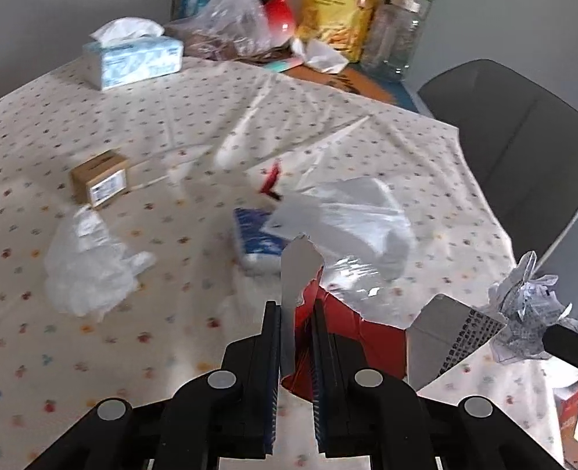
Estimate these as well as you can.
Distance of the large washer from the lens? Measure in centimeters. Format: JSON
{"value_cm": null}
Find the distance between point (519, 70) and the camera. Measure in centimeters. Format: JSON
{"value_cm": 86.9}
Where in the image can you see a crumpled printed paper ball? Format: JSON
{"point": [527, 314]}
